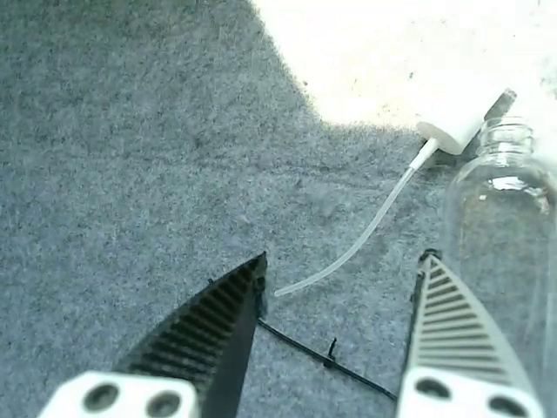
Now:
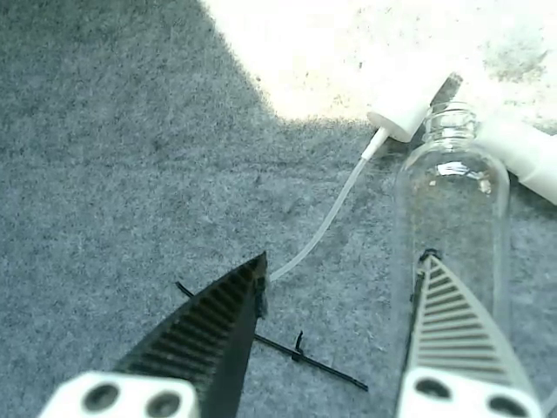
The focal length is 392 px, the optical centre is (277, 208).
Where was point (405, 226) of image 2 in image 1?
[449, 239]
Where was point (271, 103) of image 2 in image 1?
[316, 107]
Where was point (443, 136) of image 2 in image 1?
[498, 150]
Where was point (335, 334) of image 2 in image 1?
[369, 344]
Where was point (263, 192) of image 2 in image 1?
[303, 196]
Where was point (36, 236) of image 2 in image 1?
[70, 224]
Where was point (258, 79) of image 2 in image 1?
[305, 83]
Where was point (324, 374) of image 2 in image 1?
[355, 383]
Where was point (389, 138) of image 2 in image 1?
[438, 149]
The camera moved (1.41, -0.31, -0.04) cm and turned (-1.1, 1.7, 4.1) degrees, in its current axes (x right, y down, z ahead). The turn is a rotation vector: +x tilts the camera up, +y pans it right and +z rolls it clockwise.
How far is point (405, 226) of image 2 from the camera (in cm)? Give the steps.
Match in image 1: (449, 239)
Lens distortion: small
With the camera's turn undone = (449, 239) rotated by (1.1, -1.7, -4.1) degrees = (437, 219)
Shift in x = 437 - 405 = 32 px
Pixels from centre = 437 - 277 = 160 px
Depth = (focal length * move right - pixels from centre * move ahead) / shift = (392 * 1.41 - 160 * (-0.04)) / 32 = (552.72 - (-6.4)) / 32 = 559.12 / 32 = 17.5 cm
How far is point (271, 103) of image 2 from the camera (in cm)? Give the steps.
Match in image 1: (316, 107)
Lens distortion: small
With the camera's turn undone = (316, 107) rotated by (1.1, -1.7, -4.1) degrees = (297, 97)
Shift in x = 297 - 271 = 26 px
Pixels from centre = 297 - 277 = 20 px
Depth = (focal length * move right - pixels from centre * move ahead) / shift = (392 * 1.41 - 20 * (-0.04)) / 26 = (552.72 - (-0.8)) / 26 = 553.52 / 26 = 21.3 cm
